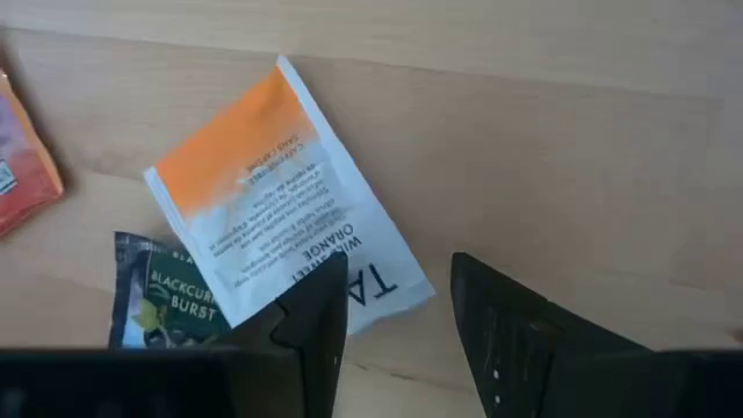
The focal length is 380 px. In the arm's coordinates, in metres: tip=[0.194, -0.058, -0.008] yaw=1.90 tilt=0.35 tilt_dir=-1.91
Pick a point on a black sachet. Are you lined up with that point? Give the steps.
Black sachet: at (168, 304)
Going straight down, the gripper lands at: (407, 272)
Gap right in the picture ≈ -0.082 m
Gap up in the picture ≈ -0.017 m
Picture right, in the arm's axes = (cos(yaw), sin(yaw)) = (cos(1.90), sin(1.90)) = (-0.323, 0.946)
Picture up, in the arm's axes = (-sin(yaw), cos(yaw)) = (-0.946, -0.323)
Move = gap right · picture right + gap up · picture up = -0.082 · (-0.323, 0.946) + (-0.017) · (-0.946, -0.323) = (0.043, -0.072) m
New position = tip + move = (0.194, -0.058) + (0.043, -0.072) = (0.237, -0.130) m
Length of the move = √(0.043² + (-0.072)²) = 0.084 m
Lined up (within 0.02 m)? 0.084 ≥ 0.02, so no
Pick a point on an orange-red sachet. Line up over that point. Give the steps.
Orange-red sachet: at (24, 151)
Going straight down, the gripper lands at: (407, 272)
Gap right in the picture ≈ -0.149 m
Gap up in the picture ≈ 0.034 m
Picture right, in the arm's axes = (cos(yaw), sin(yaw)) = (cos(1.90), sin(1.90)) = (-0.323, 0.946)
Picture up, in the arm's axes = (-sin(yaw), cos(yaw)) = (-0.946, -0.323)
Move = gap right · picture right + gap up · picture up = -0.149 · (-0.323, 0.946) + 0.034 · (-0.946, -0.323) = (0.016, -0.152) m
New position = tip + move = (0.194, -0.058) + (0.016, -0.152) = (0.210, -0.210) m
Length of the move = √(0.016² + (-0.152)²) = 0.153 m
Lined up to begin with (within 0.02 m)? 0.153 ≥ 0.02, so no
